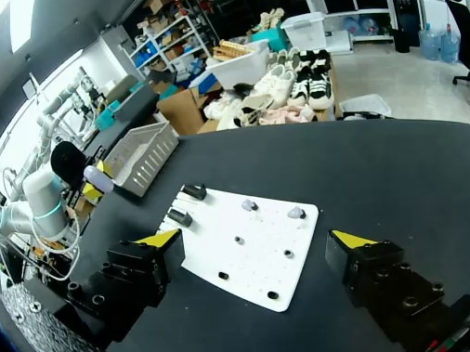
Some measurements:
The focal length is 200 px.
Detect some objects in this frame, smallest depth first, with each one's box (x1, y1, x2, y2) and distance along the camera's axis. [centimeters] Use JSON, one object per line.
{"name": "white board with holes", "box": [157, 189, 319, 312], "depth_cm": 26.4}
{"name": "gray plastic basket", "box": [104, 123, 178, 197], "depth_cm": 67.3}
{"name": "black and white sneaker", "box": [307, 69, 333, 111], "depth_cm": 77.3}
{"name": "black and white sneaker", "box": [287, 66, 312, 107], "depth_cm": 84.4}
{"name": "white shoe", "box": [268, 71, 295, 109], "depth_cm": 92.2}
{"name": "white plastic bin", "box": [281, 12, 327, 50], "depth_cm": 108.4}
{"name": "white plastic bin", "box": [206, 40, 269, 89], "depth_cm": 114.6}
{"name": "cardboard box", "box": [157, 90, 203, 135], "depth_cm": 161.4}
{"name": "cardboard box", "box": [165, 46, 183, 60], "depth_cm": 330.5}

